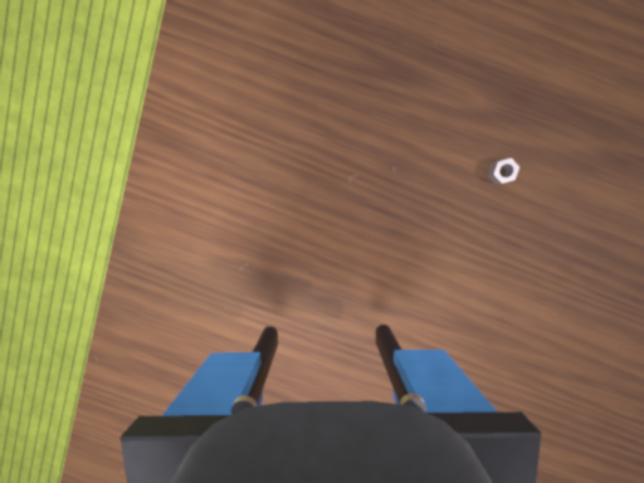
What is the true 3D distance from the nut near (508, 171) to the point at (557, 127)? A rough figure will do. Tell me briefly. Best guess: 3 cm.
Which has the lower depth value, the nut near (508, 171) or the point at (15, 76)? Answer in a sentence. The nut near (508, 171) is nearer the lens.
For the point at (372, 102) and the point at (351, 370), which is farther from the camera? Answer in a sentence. It's the point at (351, 370).
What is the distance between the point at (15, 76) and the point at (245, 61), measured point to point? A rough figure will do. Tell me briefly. Estimated: 157 cm.
